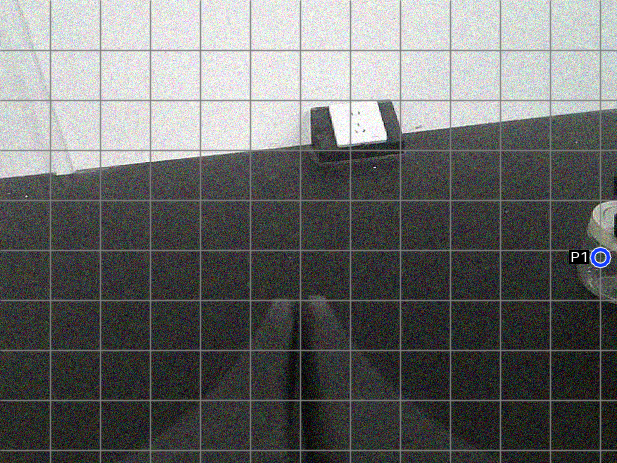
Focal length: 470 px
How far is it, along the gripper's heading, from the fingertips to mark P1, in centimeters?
29.3
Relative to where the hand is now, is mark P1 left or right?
right
